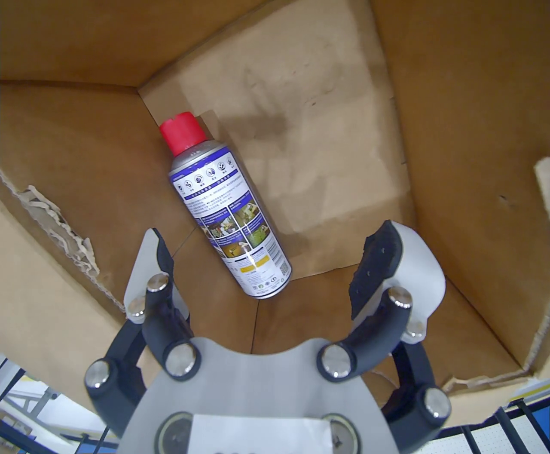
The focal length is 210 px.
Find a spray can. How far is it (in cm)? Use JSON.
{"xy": [227, 214], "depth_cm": 18.1}
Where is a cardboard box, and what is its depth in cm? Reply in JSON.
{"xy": [86, 138], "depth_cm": 13.1}
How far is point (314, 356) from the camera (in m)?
0.059
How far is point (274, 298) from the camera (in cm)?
27.9
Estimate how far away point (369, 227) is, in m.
0.243
